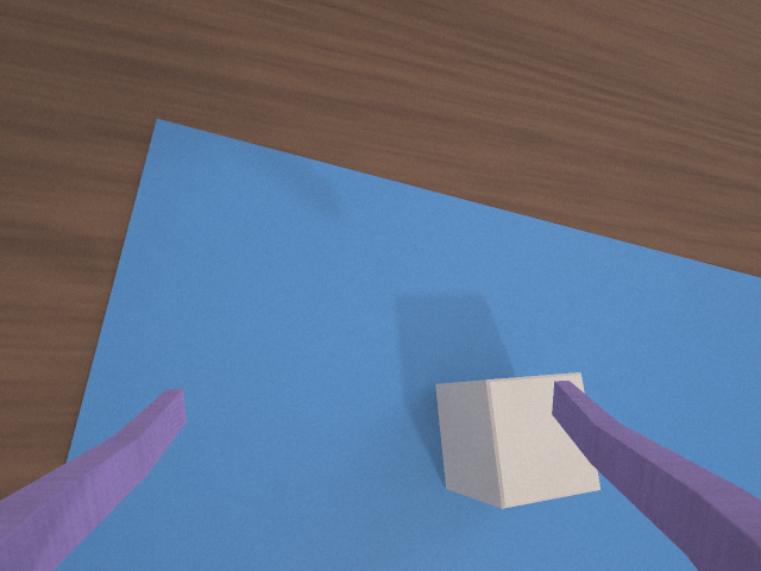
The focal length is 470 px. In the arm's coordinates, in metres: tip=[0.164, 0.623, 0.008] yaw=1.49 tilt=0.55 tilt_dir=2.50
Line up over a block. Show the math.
Block: at (510, 441)
Going straight down, the gripper lands at: (316, 402)
Gap right in the picture ≈ 0.064 m
Gap up in the picture ≈ -0.016 m
Picture right, in the arm's axes = (cos(yaw), sin(yaw)) = (cos(1.49), sin(1.49)) = (0.081, 0.997)
Picture up, in the arm's axes = (-sin(yaw), cos(yaw)) = (-0.997, 0.081)
Move = gap right * picture right + gap up * picture up = 0.064 * (0.081, 0.997) + (-0.016) * (-0.997, 0.081) = (0.021, 0.063) m
Target = tip + move = (0.164, 0.623) + (0.021, 0.063) = (0.185, 0.686) m
Length of the move = sqrt(0.021^2 + 0.063^2) = 0.066 m
Lined up to begin with (within 0.02 m)? 0.066 >= 0.02, so no
